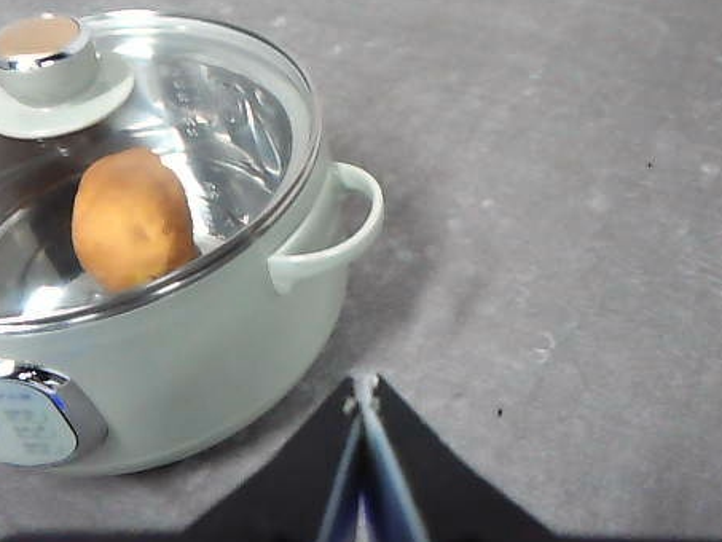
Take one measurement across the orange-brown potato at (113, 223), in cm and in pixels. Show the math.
True span ≈ 6.0 cm
Endpoints: (72, 237), (186, 199)
Span in the image = sqrt((186 - 72)^2 + (237 - 199)^2) = 120 px
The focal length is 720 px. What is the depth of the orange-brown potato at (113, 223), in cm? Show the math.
Distance = focal length * true span / span in the image = 720 * 6.0 / 120 = 36.0 cm
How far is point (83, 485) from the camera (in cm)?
37.7
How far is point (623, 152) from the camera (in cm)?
52.8
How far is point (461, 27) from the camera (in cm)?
66.6
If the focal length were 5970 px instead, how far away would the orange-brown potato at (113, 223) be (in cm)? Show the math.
Distance = focal length * true span / span in the image = 5970 * 6.0 / 120 = 298.5 cm
